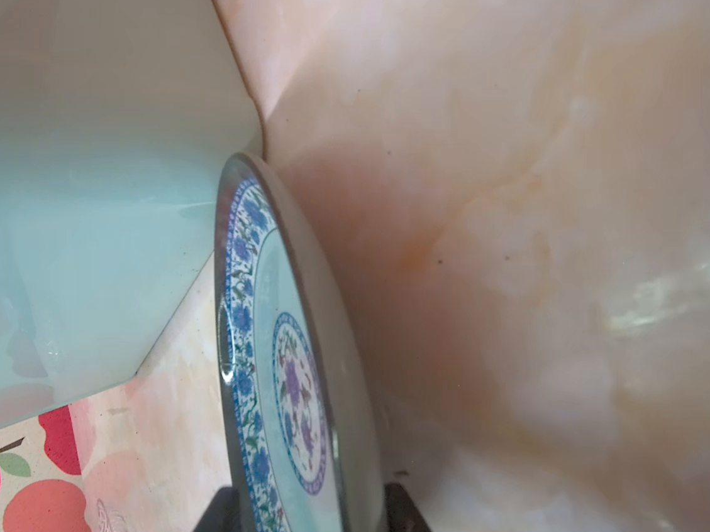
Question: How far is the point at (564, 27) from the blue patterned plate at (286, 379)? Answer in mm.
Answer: Approx. 114 mm.

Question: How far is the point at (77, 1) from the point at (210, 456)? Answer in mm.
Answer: Approx. 221 mm.

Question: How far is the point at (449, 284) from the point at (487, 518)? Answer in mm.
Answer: Approx. 57 mm.

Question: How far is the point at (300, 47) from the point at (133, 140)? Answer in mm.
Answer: Approx. 61 mm.

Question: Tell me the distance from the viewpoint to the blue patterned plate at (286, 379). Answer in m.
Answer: Approx. 0.140 m.

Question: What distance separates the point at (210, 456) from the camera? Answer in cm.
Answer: Approx. 24.3 cm.

